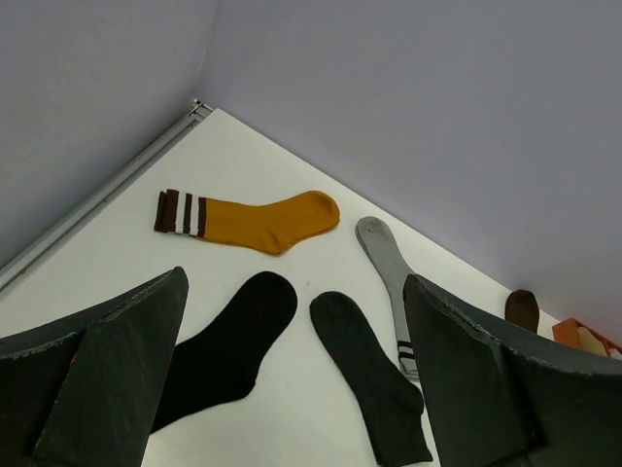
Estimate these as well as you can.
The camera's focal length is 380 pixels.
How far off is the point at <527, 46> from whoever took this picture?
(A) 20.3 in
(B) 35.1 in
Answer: A
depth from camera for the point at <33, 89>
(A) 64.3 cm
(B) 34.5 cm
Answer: B
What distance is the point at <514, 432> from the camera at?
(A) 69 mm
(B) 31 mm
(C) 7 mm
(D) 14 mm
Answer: A
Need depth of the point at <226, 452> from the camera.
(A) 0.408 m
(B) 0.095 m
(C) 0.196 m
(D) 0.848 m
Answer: A
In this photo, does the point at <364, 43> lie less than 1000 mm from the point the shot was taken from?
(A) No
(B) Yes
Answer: B
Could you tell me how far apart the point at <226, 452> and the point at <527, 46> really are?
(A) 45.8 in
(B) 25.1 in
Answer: B
